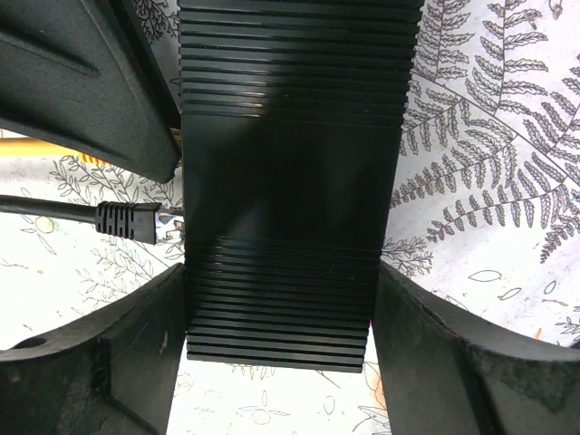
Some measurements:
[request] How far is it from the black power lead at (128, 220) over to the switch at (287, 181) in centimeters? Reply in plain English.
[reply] 6.0 centimeters
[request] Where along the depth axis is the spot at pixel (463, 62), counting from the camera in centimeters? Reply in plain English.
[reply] Looks like 13.6 centimeters.
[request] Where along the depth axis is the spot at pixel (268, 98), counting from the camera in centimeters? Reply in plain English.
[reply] I'd say 11.5 centimeters.
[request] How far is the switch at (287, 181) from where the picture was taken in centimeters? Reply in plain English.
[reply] Depth: 12.2 centimeters.
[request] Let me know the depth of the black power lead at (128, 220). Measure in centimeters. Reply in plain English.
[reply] 13.7 centimeters or so.
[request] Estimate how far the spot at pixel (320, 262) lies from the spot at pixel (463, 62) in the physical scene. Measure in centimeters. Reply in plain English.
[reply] Approximately 8.5 centimeters.
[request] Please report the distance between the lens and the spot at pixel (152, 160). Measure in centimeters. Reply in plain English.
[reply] The spot at pixel (152, 160) sits about 12.3 centimeters away.
